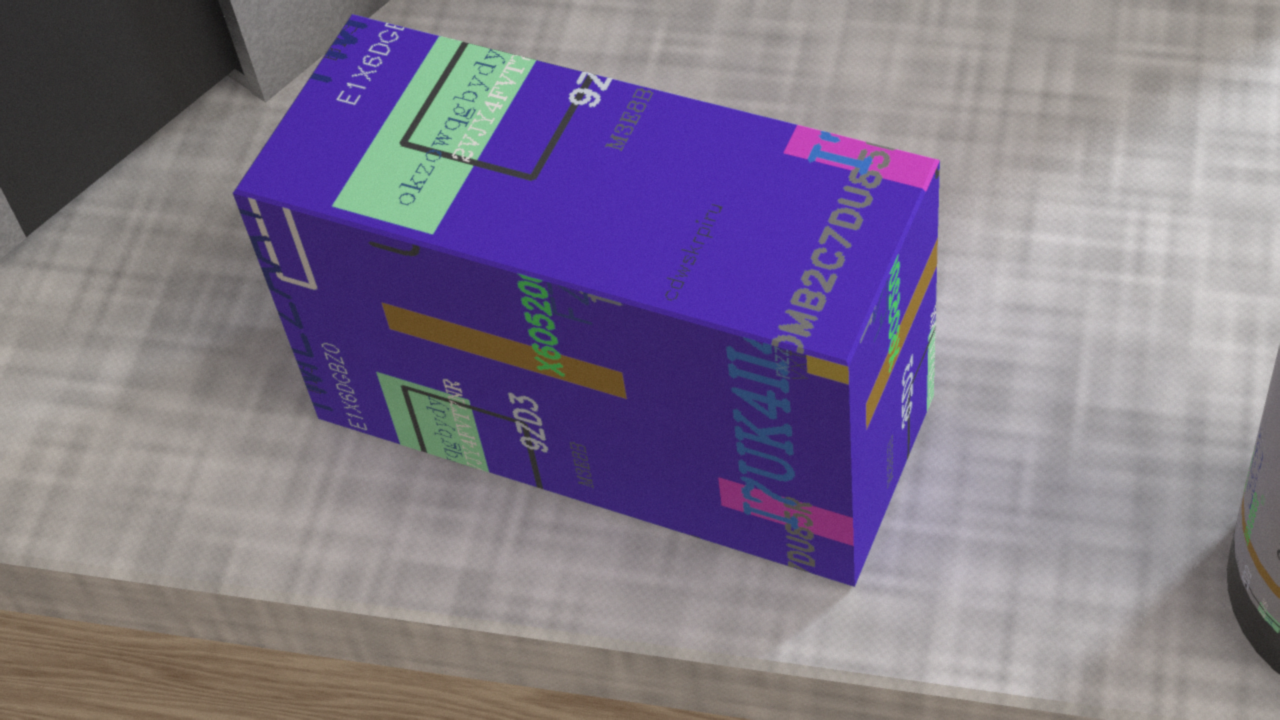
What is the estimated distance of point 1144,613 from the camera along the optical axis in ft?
1.624

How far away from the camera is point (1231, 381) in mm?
530

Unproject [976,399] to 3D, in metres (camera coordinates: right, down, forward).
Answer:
(0.083, 0.010, 0.534)

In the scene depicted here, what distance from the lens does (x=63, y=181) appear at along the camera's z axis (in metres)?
0.586

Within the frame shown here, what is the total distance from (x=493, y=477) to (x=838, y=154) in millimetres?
127

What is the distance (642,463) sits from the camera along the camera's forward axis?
49.9cm

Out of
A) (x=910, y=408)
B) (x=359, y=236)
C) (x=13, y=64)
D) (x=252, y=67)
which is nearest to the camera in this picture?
(x=359, y=236)

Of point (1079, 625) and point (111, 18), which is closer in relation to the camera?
point (1079, 625)

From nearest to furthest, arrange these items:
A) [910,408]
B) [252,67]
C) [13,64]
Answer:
[910,408]
[13,64]
[252,67]

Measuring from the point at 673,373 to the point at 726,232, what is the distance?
0.032 m

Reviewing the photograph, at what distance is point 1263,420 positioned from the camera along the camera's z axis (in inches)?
17.68

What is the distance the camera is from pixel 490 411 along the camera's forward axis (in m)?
0.508

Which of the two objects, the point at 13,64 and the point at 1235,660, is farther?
the point at 13,64

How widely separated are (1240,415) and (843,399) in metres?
0.131

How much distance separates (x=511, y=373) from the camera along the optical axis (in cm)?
49.0

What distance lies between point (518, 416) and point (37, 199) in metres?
0.164

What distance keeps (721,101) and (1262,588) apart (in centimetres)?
21.1

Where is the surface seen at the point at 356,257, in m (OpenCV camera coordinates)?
(-0.063, -0.023, 0.477)

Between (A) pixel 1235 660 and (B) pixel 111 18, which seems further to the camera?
(B) pixel 111 18

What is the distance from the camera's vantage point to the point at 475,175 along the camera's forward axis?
47.2 cm

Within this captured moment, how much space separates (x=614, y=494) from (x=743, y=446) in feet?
0.172

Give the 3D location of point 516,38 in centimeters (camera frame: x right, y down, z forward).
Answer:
(-3.5, -9.2, 62.1)

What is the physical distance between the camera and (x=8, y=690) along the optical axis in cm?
159.8
